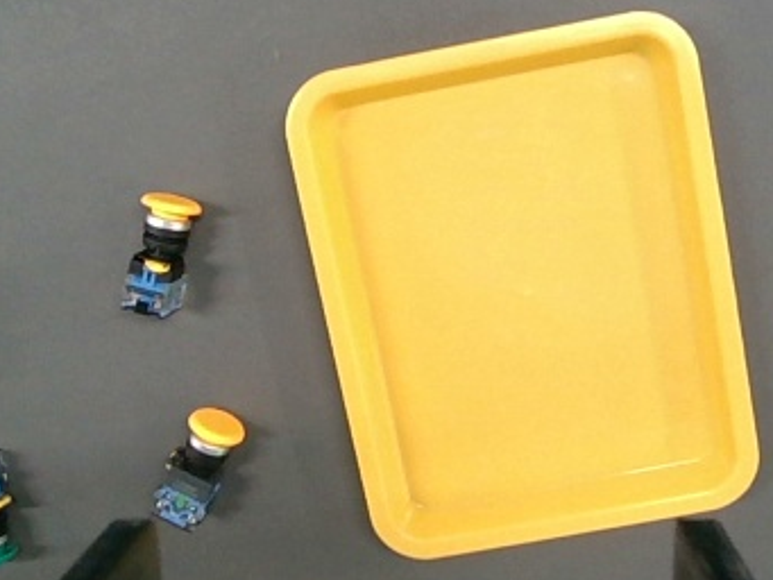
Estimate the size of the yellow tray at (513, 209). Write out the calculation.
Real size ≈ 33.1 cm
Opposite edges: (483, 41), (566, 532)
Size in pixels = sqrt((566 - 483)^2 + (532 - 41)^2) = 498 px
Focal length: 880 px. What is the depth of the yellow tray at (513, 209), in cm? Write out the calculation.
Distance from the camera = focal length * real size / size in pixels = 880 * 33.1 / 498 = 58.5 cm
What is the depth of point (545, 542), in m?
0.63
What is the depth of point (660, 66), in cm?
56.5
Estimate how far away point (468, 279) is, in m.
0.60
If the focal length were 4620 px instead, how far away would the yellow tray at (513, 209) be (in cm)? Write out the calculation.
Distance from the camera = focal length * real size / size in pixels = 4620 * 33.1 / 498 = 307.1 cm
